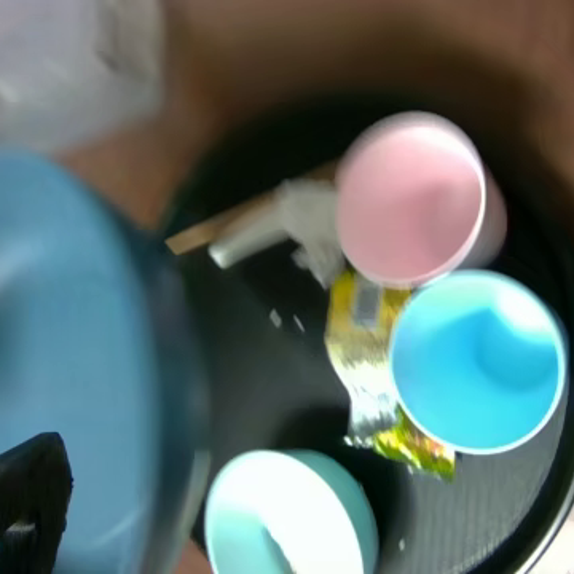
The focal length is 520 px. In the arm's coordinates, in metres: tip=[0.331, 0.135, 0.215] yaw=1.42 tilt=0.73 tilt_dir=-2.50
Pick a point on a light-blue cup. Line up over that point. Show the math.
Light-blue cup: at (479, 337)
Spot straight below the gripper: (547, 370)
Offset right in the image ≈ -0.036 m
Offset up in the image ≈ 0.017 m
Image right, in the arm's axes = (cos(yaw), sin(yaw)) = (cos(1.42), sin(1.42)) = (0.150, 0.989)
Image up, in the arm's axes = (-sin(yaw), cos(yaw)) = (-0.989, 0.150)
Move = offset right * image right + offset up * image up = -0.036 * (0.150, 0.989) + 0.017 * (-0.989, 0.150) = (-0.022, -0.033) m
Target = tip + move = (0.331, 0.135) + (-0.022, -0.033) = (0.309, 0.102) m
Distance to move = sqrt((-0.022)^2 + (-0.033)^2) = 0.040 m
Lined up before moving (within 0.02 m)? 0.040 >= 0.02, so no
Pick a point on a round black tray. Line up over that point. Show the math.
Round black tray: at (474, 525)
Spot straight below the gripper: (547, 370)
Offset right in the image ≈ -0.042 m
Offset up in the image ≈ -0.093 m
Image right, in the arm's axes = (cos(yaw), sin(yaw)) = (cos(1.42), sin(1.42)) = (0.150, 0.989)
Image up, in the arm's axes = (-sin(yaw), cos(yaw)) = (-0.989, 0.150)
Move = offset right * image right + offset up * image up = -0.042 * (0.150, 0.989) + (-0.093) * (-0.989, 0.150) = (0.086, -0.055) m
Target = tip + move = (0.331, 0.135) + (0.086, -0.055) = (0.417, 0.080) m
Distance to move = sqrt(0.086^2 + (-0.055)^2) = 0.102 m
Lined up before moving (within 0.02 m)? 0.102 >= 0.02, so no
